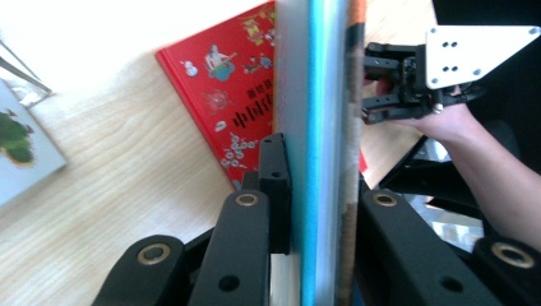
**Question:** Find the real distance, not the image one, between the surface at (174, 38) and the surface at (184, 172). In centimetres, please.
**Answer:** 12.5 cm

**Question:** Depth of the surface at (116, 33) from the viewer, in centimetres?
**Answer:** 22.9 cm

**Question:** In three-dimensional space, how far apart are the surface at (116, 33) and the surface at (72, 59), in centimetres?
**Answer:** 4.0 cm

